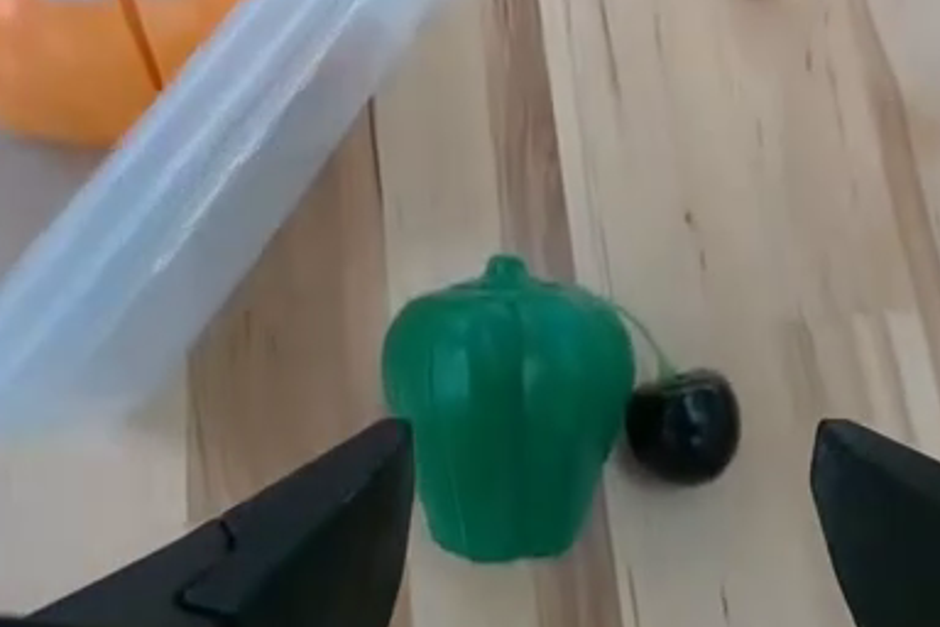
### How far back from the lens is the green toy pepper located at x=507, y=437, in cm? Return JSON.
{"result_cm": 14.1}

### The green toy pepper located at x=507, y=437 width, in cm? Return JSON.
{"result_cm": 4.6}

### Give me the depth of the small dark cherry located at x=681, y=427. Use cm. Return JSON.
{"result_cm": 16.7}

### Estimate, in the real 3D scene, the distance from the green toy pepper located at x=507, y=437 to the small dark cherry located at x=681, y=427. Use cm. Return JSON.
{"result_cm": 4.3}

